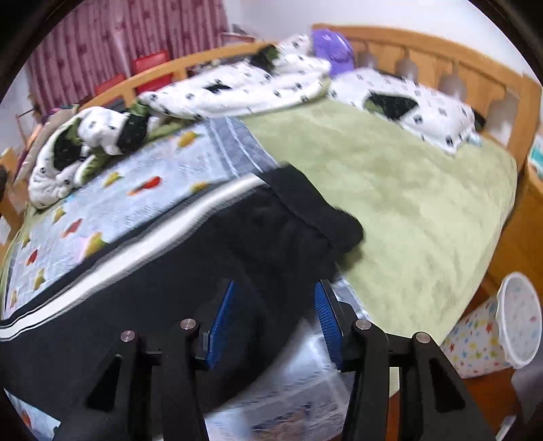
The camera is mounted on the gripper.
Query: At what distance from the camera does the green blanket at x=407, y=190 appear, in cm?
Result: 29.7 centimetres
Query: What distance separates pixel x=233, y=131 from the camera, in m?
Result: 0.431 metres
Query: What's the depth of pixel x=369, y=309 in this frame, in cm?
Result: 18.7 centimetres
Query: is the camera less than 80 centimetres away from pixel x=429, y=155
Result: yep
